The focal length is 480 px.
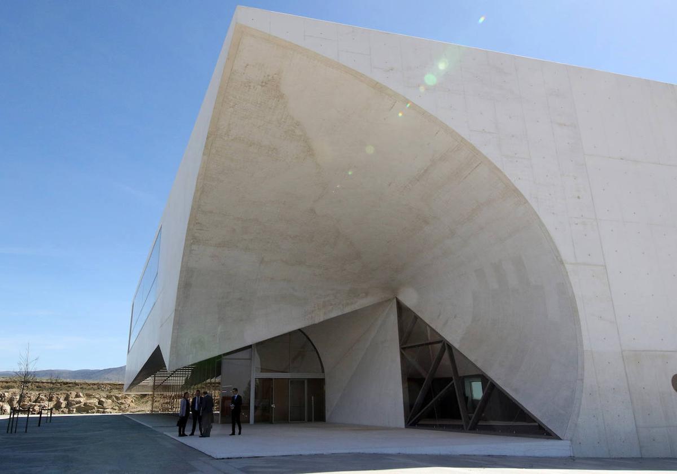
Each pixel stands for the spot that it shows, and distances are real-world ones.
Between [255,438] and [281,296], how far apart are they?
5328 mm

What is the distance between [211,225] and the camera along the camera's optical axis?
1355 cm

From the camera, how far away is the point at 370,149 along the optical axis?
1109 centimetres

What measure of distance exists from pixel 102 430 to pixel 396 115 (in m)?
14.1

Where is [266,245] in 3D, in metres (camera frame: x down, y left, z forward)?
(0.27, 2.21, 14.62)

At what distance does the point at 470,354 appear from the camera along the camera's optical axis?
42.4 feet

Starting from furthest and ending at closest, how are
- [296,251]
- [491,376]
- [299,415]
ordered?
[299,415] → [296,251] → [491,376]

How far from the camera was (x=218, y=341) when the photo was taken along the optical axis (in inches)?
620

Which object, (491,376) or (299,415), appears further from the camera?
(299,415)

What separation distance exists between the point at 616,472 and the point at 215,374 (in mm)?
17617

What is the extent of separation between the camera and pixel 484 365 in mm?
12375

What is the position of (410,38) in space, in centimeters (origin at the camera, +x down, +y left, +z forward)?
(-434, -158, 1044)

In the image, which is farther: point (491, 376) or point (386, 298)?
point (386, 298)

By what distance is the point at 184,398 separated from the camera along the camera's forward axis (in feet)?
45.8

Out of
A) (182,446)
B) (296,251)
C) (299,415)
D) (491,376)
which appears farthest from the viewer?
(299,415)

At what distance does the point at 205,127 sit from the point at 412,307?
337 inches

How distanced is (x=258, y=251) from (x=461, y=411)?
297 inches

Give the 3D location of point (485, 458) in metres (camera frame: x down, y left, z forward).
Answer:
(3.88, -2.58, 8.36)

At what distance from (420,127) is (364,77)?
1.63 m

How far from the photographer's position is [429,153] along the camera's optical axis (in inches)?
419

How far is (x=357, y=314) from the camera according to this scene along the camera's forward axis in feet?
60.3

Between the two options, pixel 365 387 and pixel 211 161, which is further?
pixel 365 387

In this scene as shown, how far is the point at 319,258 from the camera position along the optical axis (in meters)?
15.4
